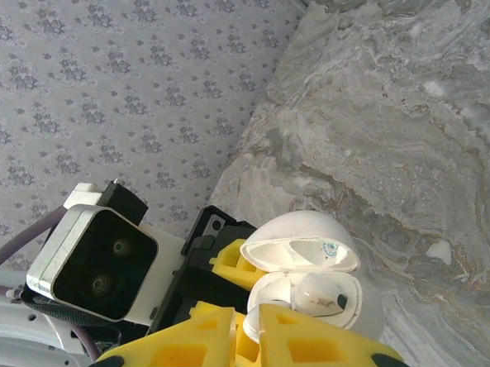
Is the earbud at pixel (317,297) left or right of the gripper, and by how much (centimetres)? I'd say 2.2cm to the right.
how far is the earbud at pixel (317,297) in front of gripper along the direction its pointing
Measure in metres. Close to 0.010m.
